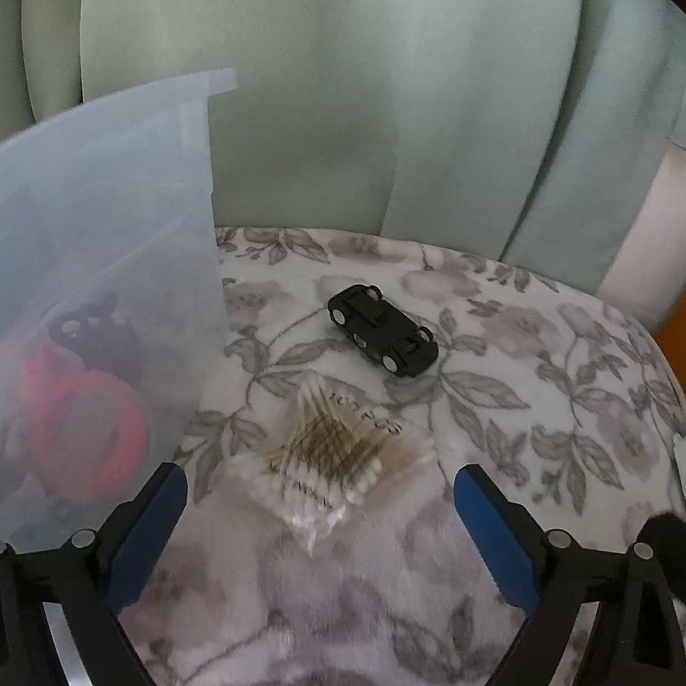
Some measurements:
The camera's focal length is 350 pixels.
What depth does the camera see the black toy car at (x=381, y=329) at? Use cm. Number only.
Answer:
20.7
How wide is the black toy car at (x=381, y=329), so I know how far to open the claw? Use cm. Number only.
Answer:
3.7
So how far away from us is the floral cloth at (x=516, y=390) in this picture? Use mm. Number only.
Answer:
203
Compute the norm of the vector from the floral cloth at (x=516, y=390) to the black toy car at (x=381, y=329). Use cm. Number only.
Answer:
10.1
